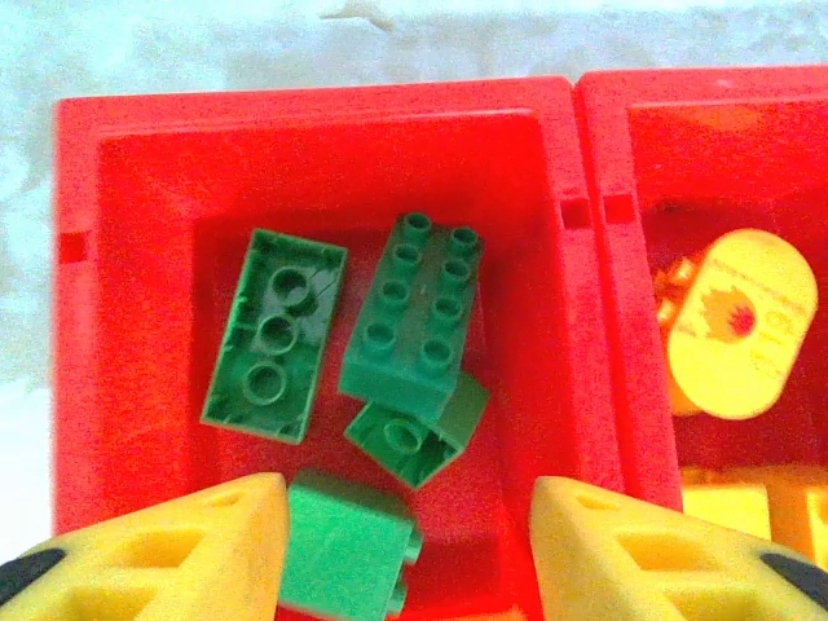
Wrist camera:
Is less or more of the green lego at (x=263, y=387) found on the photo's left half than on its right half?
more
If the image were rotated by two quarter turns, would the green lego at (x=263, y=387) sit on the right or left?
right
